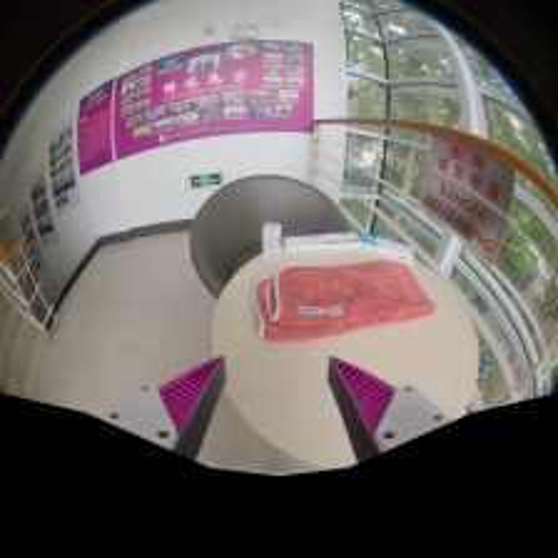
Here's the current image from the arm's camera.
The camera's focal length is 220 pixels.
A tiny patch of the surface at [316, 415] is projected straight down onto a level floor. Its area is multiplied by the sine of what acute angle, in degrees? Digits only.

90

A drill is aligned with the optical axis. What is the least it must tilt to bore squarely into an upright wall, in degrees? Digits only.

39

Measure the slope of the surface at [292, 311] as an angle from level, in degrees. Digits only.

5

